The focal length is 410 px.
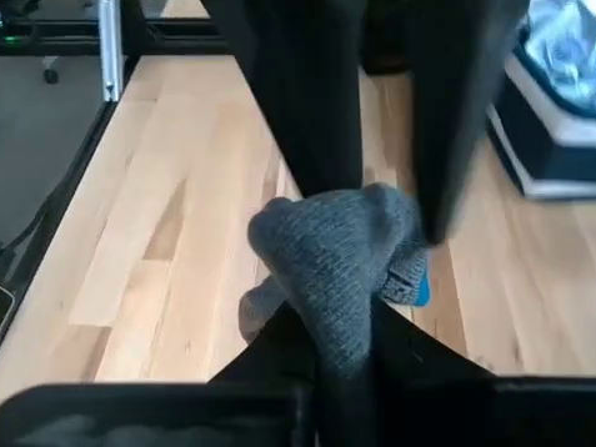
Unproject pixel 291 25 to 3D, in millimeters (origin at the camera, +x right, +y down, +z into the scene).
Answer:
(-1, -38, 79)

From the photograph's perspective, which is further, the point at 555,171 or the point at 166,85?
the point at 166,85

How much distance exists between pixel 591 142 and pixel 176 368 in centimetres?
39.9

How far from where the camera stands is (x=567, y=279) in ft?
1.247

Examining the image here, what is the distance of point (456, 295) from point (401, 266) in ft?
0.975

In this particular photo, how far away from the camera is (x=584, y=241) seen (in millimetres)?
404

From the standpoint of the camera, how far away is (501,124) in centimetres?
45.0

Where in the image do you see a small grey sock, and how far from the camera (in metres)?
[341,269], 0.083 metres

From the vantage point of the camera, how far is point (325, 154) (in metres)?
0.084

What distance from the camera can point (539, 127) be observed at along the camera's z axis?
37.1 cm

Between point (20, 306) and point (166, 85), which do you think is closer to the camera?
point (20, 306)

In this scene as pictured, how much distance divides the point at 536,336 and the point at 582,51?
26.3 cm

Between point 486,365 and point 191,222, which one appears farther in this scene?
point 191,222

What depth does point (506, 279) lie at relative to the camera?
382mm

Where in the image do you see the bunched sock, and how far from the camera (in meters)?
(337, 310), 0.079 meters

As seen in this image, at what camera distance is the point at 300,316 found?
0.080m

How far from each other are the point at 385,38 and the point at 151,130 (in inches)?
13.52

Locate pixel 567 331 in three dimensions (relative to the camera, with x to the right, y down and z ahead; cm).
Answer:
(23.4, 9.4, 35.1)

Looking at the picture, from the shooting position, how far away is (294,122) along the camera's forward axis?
8.3 centimetres
